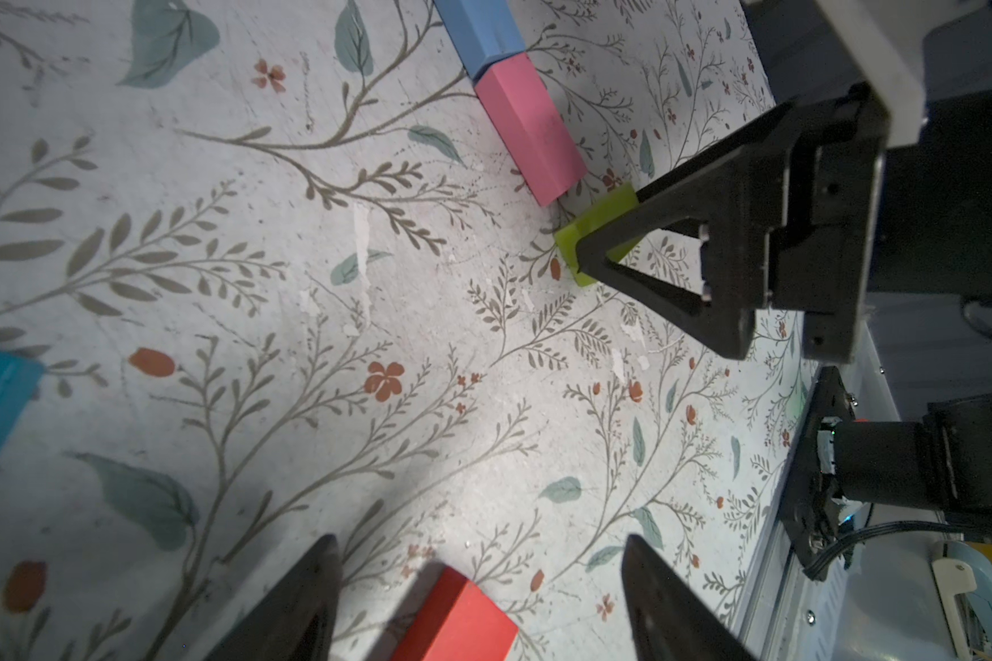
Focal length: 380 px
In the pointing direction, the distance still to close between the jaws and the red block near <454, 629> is 5 millimeters.
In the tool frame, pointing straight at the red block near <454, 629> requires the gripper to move down.
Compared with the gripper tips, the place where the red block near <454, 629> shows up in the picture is lower.
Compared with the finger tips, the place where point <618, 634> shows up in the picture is lower.
